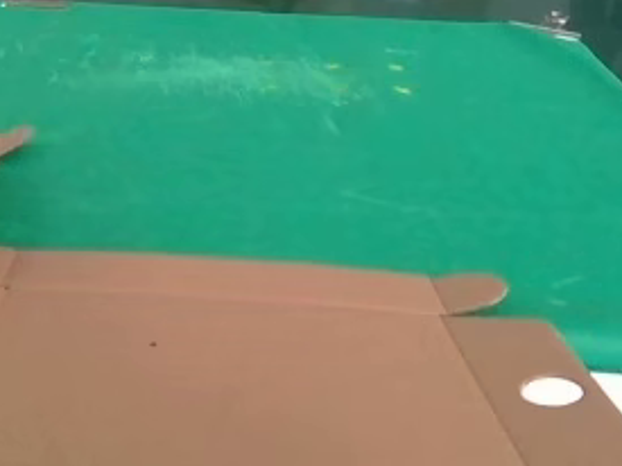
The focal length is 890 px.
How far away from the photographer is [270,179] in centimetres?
60.1

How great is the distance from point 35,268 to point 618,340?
12.17 inches

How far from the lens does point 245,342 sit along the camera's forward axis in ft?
1.36

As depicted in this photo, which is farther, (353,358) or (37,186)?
(37,186)

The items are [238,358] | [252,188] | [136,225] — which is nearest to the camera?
[238,358]

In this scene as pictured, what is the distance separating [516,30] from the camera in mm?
917

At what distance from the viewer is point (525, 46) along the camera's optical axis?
2.877 feet

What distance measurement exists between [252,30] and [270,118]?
8.51 inches

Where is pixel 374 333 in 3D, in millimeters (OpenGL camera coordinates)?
(29, -48, -435)

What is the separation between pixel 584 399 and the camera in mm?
393

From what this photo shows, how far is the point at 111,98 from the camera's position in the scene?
0.71 m

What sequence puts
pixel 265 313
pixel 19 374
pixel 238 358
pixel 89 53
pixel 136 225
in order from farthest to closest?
pixel 89 53 > pixel 136 225 > pixel 265 313 > pixel 238 358 > pixel 19 374

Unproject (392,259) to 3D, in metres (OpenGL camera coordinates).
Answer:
(0.045, -0.015, -0.530)

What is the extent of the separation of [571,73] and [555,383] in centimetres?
48.4

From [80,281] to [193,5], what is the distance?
9.200 feet

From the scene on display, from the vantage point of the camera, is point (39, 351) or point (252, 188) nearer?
point (39, 351)

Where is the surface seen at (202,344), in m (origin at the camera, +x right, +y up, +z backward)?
(-0.051, -0.052, -0.408)

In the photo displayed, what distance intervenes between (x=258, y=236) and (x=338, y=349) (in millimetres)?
138

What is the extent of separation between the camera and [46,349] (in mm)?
388

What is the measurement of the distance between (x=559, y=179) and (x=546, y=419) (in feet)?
0.96

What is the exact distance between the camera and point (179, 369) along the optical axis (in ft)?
1.27

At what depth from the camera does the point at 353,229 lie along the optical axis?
0.56 metres

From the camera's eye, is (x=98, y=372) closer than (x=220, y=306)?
Yes
